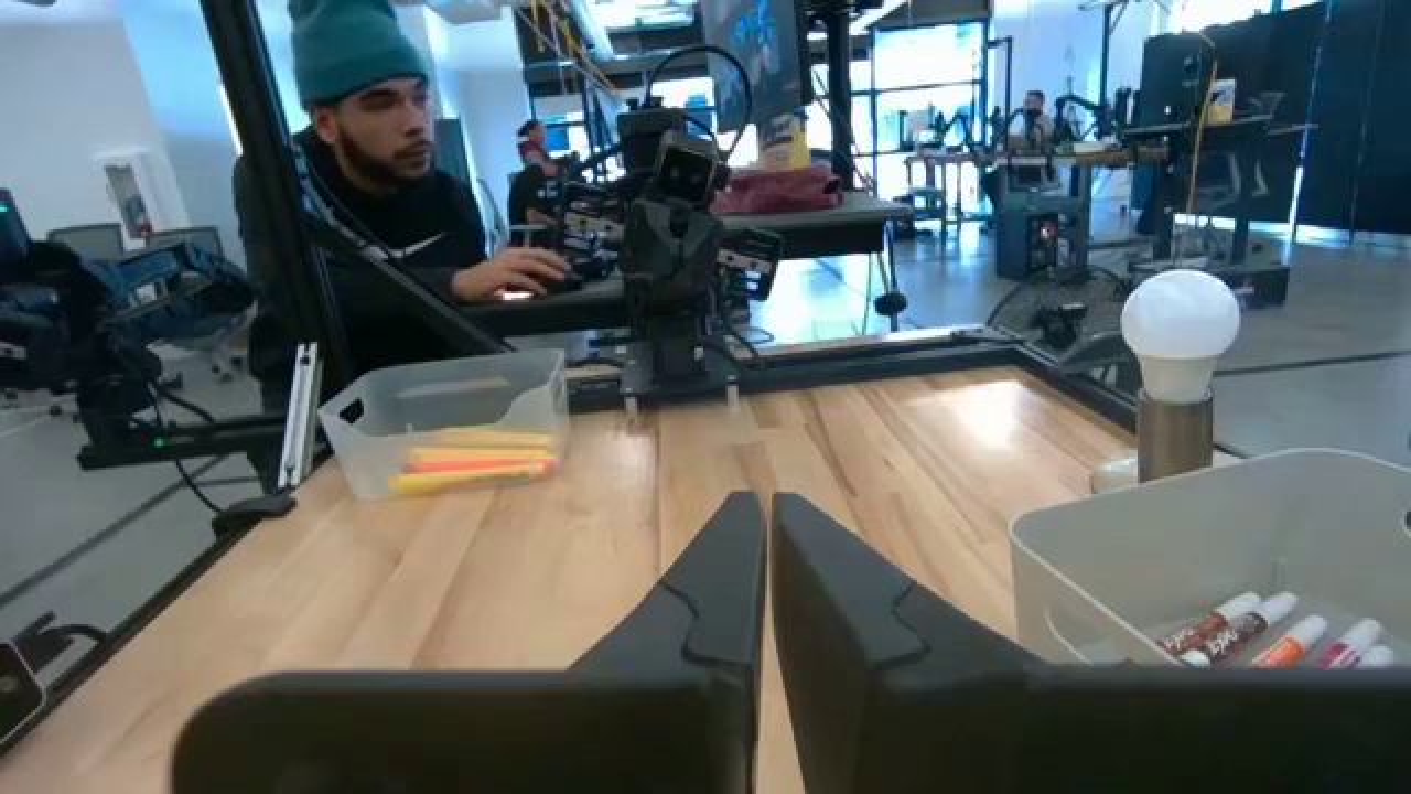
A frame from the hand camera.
Measure the white bulb @ (1182, 307) for me, longest side. (in centimetres)

~7.7 centimeters.

Say the depth of the marker @ (1286, 651). (in centimetres)

~32.0 centimeters.

How distant is the white bulb @ (1182, 307) from the marker @ (1286, 651) (centimetres)?

~18.5 centimeters.

How far does the white bulb @ (1182, 307) lie from the point of view of this shot (centimetres)?

~40.2 centimeters.

